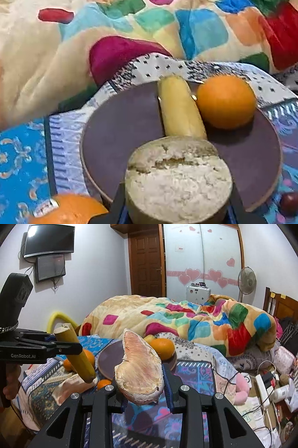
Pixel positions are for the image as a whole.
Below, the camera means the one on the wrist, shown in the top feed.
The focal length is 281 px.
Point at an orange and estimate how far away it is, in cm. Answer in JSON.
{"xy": [225, 102], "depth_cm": 27.7}
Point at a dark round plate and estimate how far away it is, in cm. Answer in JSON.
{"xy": [122, 137], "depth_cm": 28.2}
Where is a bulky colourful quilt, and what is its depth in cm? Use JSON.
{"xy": [86, 22], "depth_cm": 48.0}
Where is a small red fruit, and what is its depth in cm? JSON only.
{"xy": [291, 203], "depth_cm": 23.0}
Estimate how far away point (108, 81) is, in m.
0.457
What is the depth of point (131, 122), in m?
0.297
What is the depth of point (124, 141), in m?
0.278
